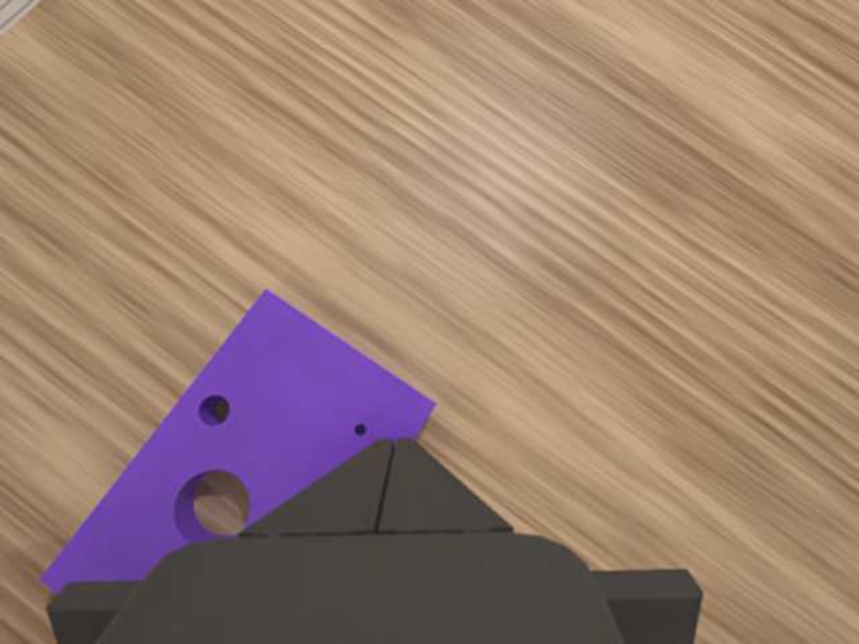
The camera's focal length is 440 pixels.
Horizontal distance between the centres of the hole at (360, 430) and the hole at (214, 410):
6 cm
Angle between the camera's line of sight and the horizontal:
79 deg
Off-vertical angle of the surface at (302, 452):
90 deg
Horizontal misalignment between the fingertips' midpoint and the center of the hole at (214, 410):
8 cm
